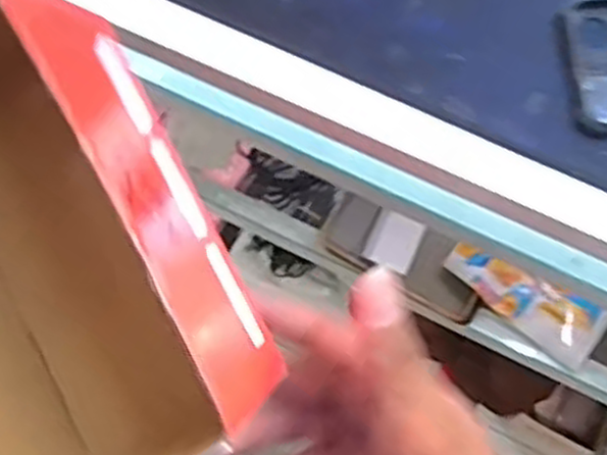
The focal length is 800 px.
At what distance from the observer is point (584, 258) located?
586mm

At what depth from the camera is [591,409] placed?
3.300ft

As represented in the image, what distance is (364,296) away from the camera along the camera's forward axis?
310 millimetres

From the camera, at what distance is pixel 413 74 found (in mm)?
415

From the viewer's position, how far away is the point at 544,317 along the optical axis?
0.82 m

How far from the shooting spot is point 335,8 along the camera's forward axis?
42.8cm

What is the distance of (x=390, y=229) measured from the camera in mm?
853

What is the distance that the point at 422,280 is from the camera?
840 mm

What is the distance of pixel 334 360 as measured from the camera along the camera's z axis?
355 mm
